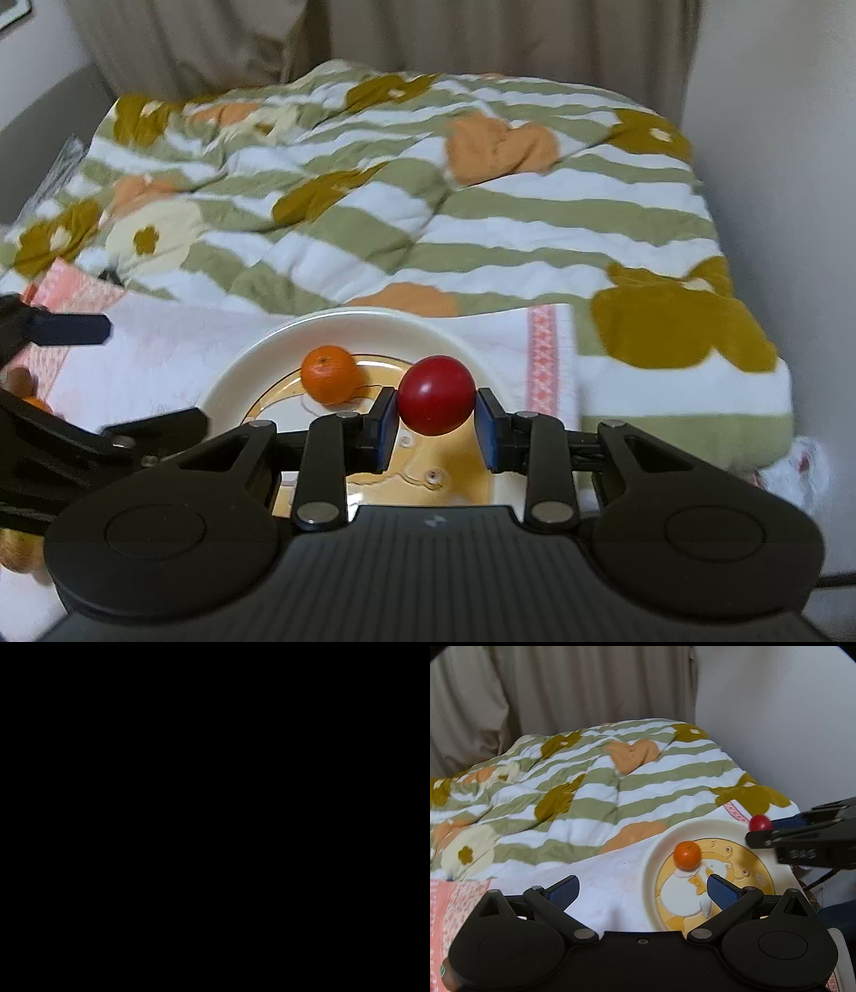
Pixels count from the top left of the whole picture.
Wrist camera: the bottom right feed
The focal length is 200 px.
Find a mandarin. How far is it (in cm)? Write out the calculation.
Location: (688, 855)
Opposite edges: (687, 840), (687, 871)
Apparent size = 871 - 840 = 31 px
Physical size: about 3.8 cm
Depth = focal length * physical size / apparent size = 200 * 3.8 / 31 = 24.5 cm
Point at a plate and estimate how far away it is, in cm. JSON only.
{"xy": [657, 858], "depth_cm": 24.1}
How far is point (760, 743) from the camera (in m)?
0.706
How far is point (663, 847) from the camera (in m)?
0.248
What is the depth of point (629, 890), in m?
0.242
